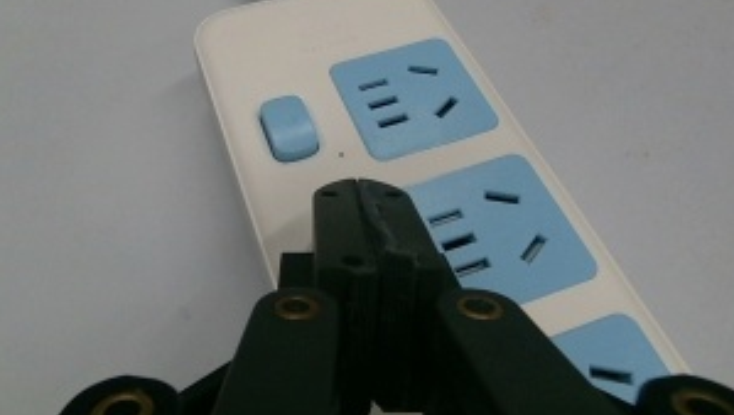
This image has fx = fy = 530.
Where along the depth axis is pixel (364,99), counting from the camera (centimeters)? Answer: 14 centimeters
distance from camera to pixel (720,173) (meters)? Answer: 0.17 meters
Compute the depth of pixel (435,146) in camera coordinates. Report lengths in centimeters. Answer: 13 centimeters
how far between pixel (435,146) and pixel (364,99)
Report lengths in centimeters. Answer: 2 centimeters
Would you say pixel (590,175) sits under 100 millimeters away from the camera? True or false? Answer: false
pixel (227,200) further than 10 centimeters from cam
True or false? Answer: true
